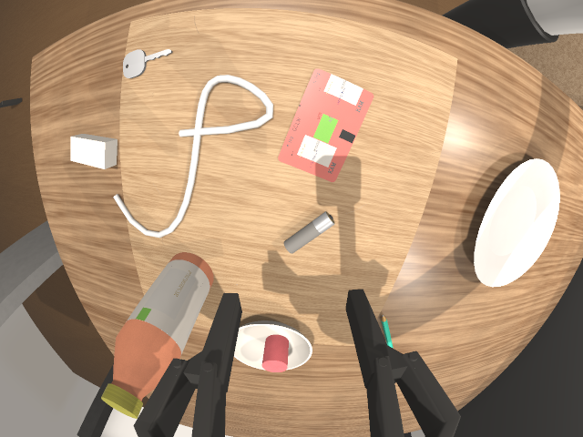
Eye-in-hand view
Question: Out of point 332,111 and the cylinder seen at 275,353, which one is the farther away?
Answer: cylinder seen at 275,353

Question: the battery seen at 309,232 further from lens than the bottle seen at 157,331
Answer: Yes.

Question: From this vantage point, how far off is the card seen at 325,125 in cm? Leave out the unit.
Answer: 18.7

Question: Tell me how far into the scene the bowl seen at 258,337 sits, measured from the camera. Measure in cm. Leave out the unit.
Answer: 29.4

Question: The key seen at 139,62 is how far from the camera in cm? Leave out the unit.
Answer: 15.9

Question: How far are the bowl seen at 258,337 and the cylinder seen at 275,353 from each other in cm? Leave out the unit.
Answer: 4.2

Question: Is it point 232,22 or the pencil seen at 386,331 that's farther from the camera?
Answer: pencil seen at 386,331

